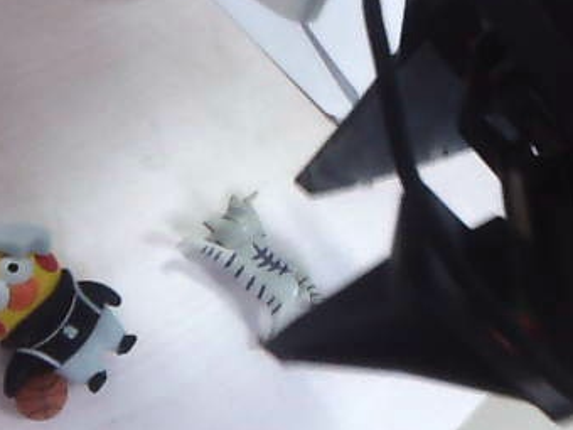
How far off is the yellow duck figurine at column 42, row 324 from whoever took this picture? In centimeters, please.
23.8
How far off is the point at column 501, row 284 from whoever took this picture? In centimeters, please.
15.5
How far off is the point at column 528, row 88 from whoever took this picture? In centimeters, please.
18.4
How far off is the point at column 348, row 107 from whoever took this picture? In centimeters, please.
35.1
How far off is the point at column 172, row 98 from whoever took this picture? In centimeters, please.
31.8
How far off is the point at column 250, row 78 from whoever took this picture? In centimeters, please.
33.7
